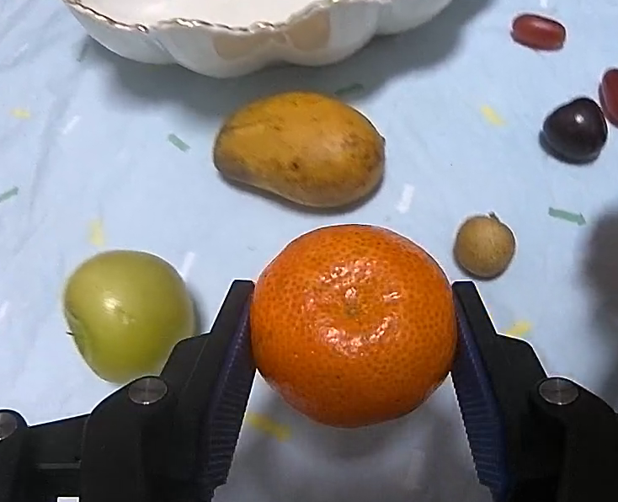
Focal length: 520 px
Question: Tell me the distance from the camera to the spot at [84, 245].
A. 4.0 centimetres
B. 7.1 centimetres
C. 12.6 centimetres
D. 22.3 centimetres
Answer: D.

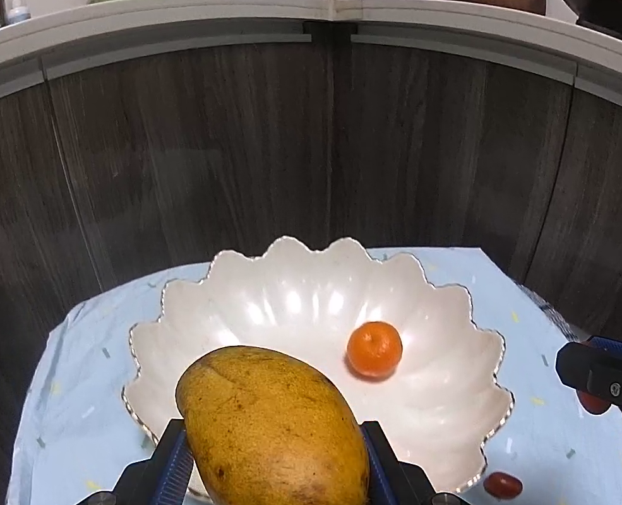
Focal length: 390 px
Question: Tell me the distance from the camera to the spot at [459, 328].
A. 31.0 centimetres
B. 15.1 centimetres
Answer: A.

